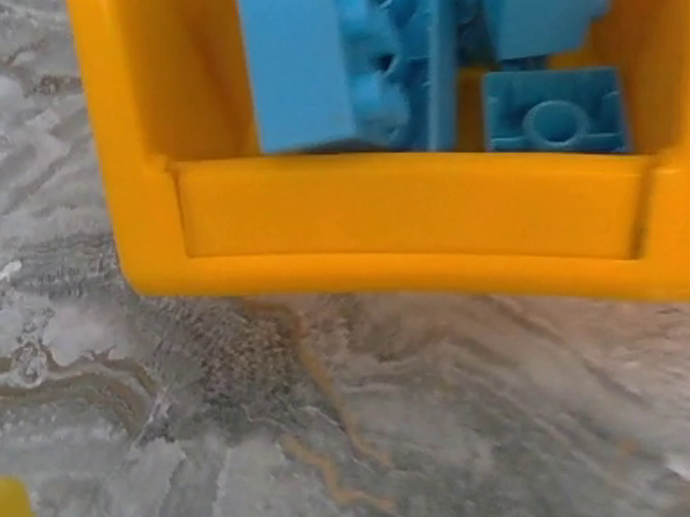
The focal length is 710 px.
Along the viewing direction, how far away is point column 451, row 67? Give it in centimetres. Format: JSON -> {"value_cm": 16.3}
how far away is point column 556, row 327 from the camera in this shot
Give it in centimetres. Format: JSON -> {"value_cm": 16.4}
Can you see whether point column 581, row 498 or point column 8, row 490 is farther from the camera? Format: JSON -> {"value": "point column 581, row 498"}
